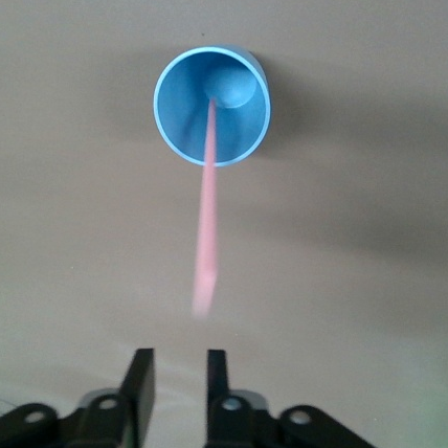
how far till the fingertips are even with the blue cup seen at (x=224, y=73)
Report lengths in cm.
About 21.0 centimeters.

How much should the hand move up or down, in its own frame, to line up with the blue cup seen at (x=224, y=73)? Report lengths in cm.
Up by 17.0 centimeters.

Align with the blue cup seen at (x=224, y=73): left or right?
Right.

